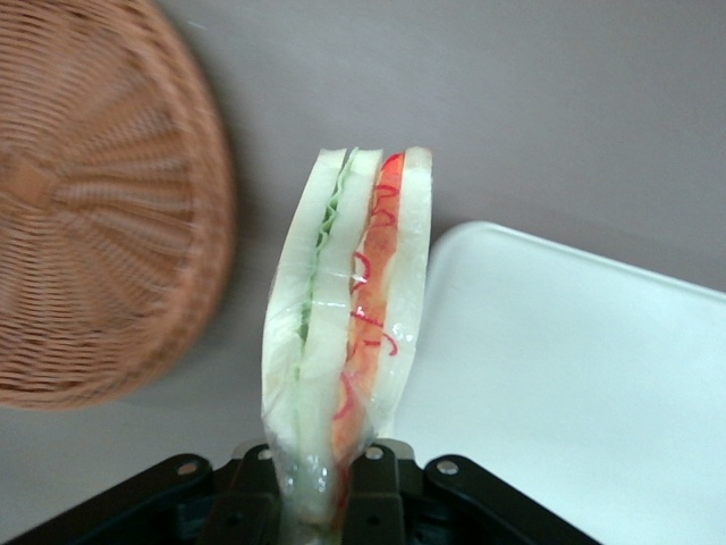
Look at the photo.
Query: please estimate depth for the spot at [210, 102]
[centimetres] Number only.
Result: 28.4
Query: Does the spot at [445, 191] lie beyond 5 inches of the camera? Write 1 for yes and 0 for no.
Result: 1
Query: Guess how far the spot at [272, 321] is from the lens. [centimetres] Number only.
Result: 13.0
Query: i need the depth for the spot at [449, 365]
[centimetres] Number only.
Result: 32.7
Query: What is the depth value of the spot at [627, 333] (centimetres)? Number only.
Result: 31.4
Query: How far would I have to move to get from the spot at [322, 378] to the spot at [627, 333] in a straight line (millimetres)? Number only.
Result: 277
